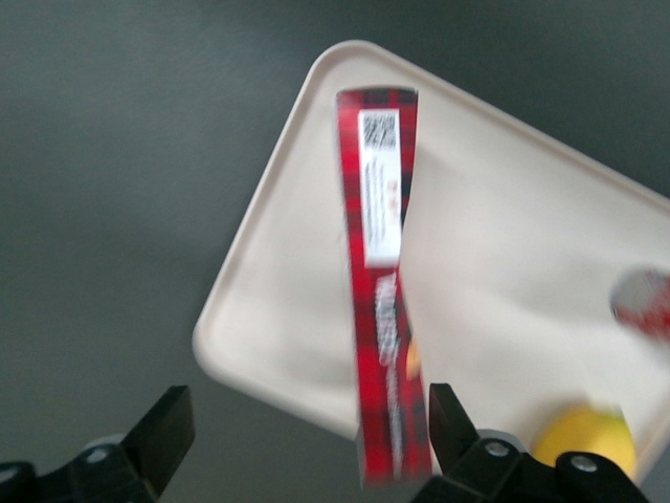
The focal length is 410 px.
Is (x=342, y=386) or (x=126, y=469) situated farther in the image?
(x=342, y=386)

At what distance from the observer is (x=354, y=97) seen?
0.199 m

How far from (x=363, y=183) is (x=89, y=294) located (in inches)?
9.79

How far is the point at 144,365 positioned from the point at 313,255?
16.6cm

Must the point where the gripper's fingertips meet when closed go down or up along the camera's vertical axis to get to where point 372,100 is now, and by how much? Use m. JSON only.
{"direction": "up", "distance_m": 0.129}

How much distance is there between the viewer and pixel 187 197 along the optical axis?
305 millimetres

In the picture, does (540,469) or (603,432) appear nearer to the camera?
(540,469)

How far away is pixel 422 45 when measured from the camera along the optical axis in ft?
0.939

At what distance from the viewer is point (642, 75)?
0.953 feet

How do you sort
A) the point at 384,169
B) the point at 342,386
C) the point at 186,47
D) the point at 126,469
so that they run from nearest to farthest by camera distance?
1. the point at 126,469
2. the point at 384,169
3. the point at 186,47
4. the point at 342,386

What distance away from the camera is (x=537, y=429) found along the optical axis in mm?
336

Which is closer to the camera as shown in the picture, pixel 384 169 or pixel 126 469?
pixel 126 469

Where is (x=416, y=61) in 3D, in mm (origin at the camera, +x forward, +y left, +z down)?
(288, -56, -139)

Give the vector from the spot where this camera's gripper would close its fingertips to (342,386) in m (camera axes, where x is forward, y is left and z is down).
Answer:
(0.164, -0.016, 0.052)

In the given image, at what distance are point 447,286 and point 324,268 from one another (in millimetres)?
97

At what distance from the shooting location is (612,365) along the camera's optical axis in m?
0.328

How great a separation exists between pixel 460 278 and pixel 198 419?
243 millimetres

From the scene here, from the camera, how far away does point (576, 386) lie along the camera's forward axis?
0.331 metres

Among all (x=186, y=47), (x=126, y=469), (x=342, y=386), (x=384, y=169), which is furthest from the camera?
(x=342, y=386)

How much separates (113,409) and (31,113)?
0.237 m

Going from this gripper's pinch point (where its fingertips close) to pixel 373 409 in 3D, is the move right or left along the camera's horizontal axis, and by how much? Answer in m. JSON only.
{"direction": "right", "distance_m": 0.029}

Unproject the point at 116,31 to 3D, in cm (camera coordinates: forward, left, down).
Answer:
(28.4, 15.6, -15.8)

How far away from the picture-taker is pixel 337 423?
0.335 metres

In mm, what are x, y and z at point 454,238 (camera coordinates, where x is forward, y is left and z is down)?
(308, -89, -14)

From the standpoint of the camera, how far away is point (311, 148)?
29.7 centimetres

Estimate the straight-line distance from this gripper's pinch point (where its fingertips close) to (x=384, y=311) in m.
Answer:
0.055

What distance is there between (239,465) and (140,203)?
9.09 inches
